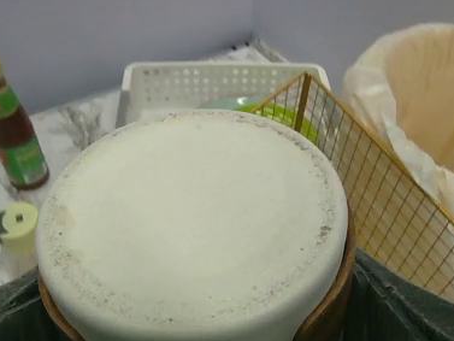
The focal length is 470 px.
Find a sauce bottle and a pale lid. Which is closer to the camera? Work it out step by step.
Sauce bottle: pixel (7, 122), depth ≈ 55.4 cm
Pale lid: pixel (198, 219), depth ≈ 9.3 cm
Depths: 9.3 < 55.4
Closer: pale lid
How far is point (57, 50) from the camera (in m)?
0.741
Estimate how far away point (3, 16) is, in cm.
66.1
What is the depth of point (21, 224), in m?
0.473
